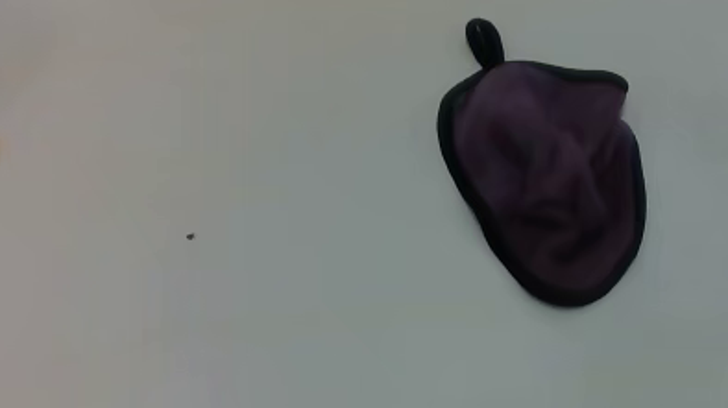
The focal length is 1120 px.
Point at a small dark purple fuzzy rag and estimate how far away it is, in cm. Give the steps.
Location: (538, 150)
Opposite edges: (441, 130), (644, 214)
Span in the image = √((644 - 441)² + (214 - 130)²) = 220 px
True span ≈ 12.4 cm
Distance = focal length × true span / span in the image = 1120 × 12.4 / 220 = 63.1 cm
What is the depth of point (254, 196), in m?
0.602
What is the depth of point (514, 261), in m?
0.582
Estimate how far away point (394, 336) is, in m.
0.561
